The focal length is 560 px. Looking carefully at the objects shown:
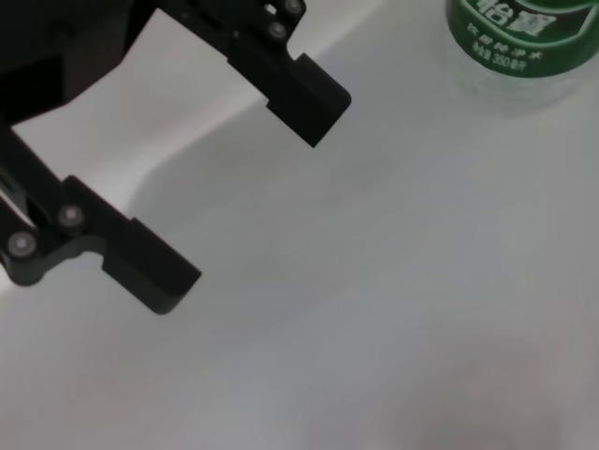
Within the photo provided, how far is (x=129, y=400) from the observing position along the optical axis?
0.212 metres

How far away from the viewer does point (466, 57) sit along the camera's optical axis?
235mm

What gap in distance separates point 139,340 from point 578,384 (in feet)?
0.519

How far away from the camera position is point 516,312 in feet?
0.668

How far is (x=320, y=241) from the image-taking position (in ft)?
0.722

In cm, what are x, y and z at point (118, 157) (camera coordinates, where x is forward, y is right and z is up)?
(24.1, -7.9, 2.9)

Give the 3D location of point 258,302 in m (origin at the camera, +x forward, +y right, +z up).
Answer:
(0.216, -0.018, -0.029)

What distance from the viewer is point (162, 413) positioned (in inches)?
8.25

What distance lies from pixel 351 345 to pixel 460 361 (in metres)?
0.038

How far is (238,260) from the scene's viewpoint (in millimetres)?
222

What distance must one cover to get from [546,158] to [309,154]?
91mm

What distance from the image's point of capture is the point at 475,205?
0.710 feet

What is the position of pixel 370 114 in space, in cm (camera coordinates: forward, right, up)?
(23.3, 2.6, 4.6)

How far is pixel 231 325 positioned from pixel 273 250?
0.033m

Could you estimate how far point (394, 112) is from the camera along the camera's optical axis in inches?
9.12

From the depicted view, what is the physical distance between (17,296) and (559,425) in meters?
0.207

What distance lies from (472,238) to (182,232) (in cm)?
11.3

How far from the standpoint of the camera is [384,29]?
24.3cm
